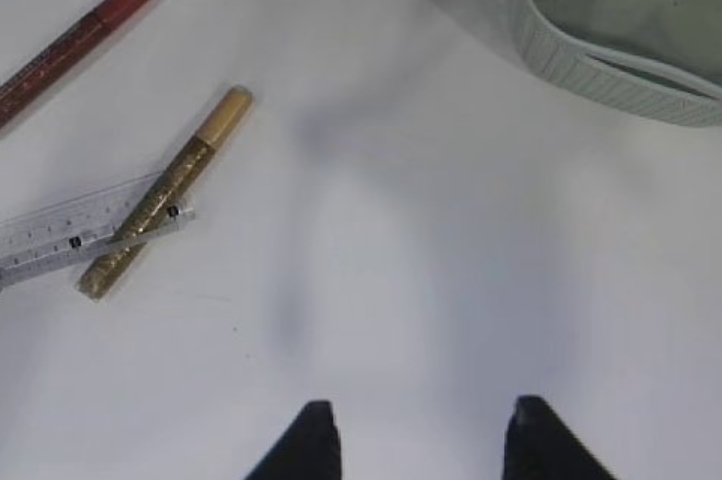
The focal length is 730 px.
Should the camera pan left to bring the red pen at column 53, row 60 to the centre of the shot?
Yes
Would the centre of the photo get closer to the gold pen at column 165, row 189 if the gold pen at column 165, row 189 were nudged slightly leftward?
No
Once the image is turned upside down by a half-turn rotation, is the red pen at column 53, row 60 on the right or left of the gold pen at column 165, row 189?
Right
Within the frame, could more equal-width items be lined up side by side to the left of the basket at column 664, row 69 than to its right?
Yes
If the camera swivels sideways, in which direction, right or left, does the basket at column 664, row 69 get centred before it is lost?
Right
